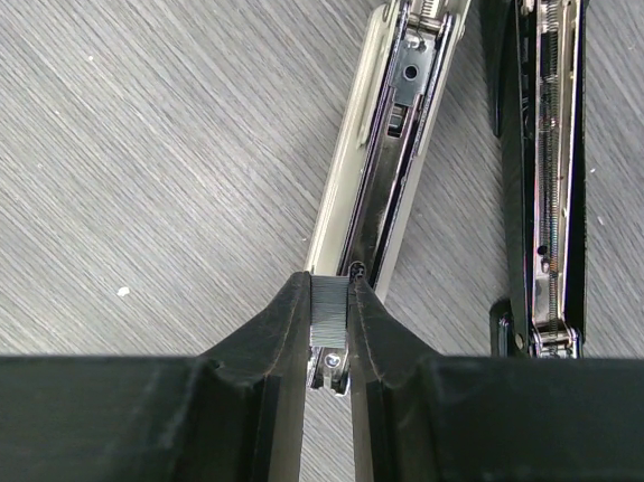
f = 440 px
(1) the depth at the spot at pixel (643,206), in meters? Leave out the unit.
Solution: 0.173
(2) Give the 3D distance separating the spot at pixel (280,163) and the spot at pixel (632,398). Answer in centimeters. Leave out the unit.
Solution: 15.4
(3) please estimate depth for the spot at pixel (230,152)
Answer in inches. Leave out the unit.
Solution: 6.9
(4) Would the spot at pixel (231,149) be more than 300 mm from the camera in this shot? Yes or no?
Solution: No.
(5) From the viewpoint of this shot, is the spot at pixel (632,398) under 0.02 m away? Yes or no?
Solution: No.
